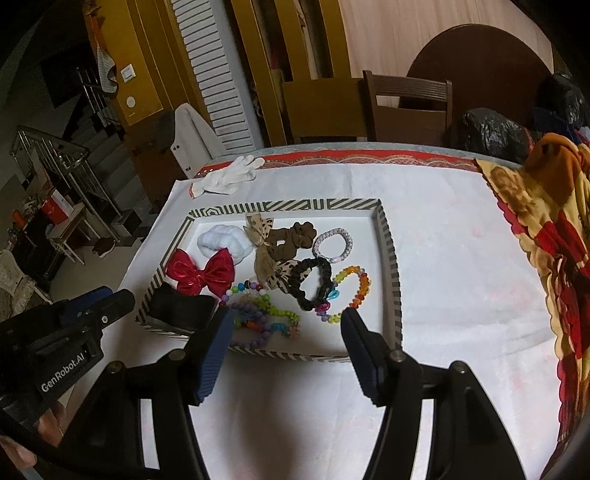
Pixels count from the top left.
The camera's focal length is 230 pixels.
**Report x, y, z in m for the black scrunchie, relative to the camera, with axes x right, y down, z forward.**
(0.046, 0.013, 0.290)

